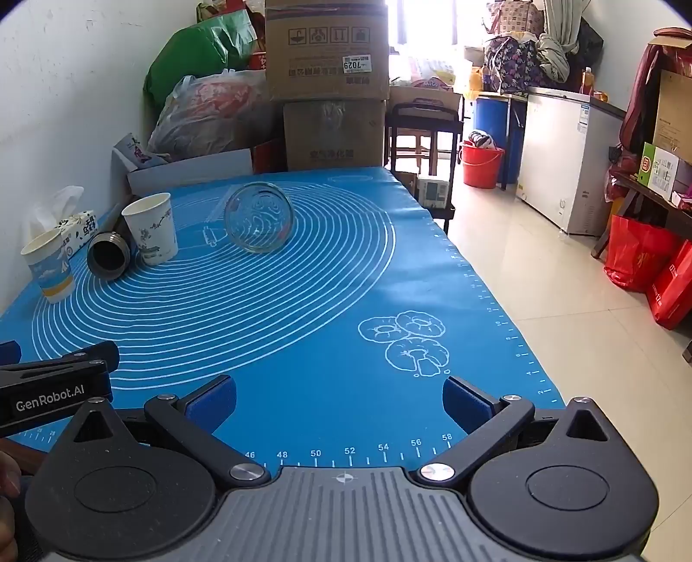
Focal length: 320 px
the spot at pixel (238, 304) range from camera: 11.8 in
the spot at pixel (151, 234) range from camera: 13.7 in
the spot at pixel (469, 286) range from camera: 12.3 in
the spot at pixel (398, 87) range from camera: 28.0 in
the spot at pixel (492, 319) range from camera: 10.7 in
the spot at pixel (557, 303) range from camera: 42.4 in
